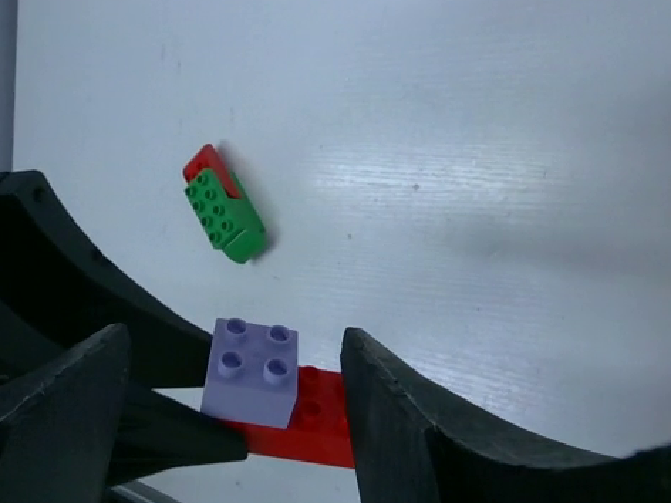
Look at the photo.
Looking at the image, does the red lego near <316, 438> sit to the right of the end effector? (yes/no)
Yes

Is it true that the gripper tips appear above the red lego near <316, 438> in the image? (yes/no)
Yes

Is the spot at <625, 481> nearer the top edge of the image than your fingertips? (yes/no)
No

